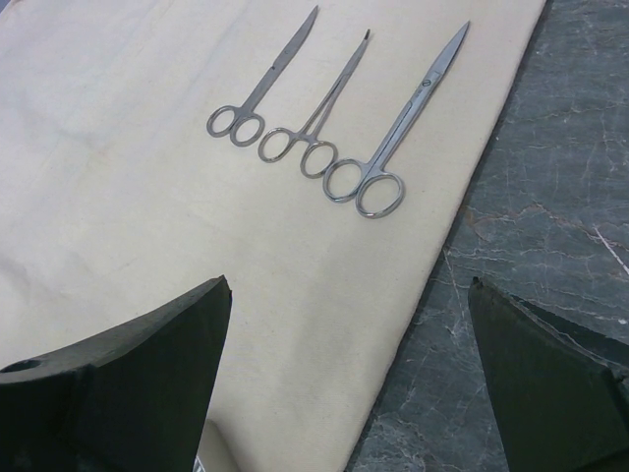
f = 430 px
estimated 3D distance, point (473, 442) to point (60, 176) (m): 0.37
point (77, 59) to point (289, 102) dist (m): 0.27
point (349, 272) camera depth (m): 0.24
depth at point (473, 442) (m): 0.19
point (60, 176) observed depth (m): 0.37
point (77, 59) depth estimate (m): 0.45
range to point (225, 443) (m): 0.23
